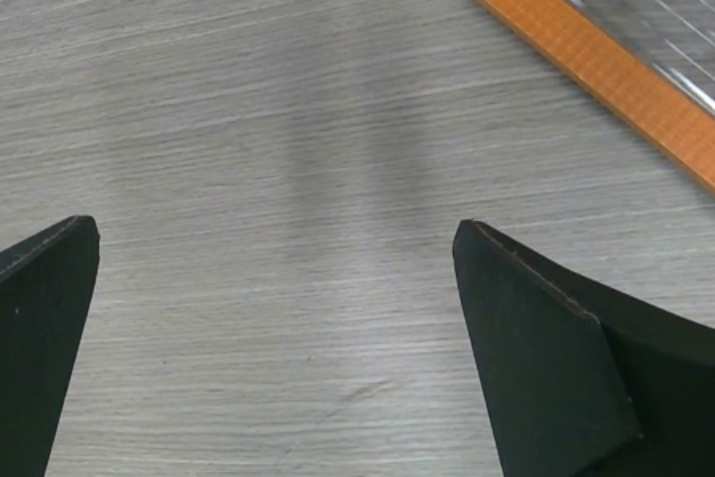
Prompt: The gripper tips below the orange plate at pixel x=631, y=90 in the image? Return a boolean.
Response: true

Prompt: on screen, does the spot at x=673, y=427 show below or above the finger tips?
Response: below

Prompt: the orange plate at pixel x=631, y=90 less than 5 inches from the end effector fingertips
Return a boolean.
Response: false

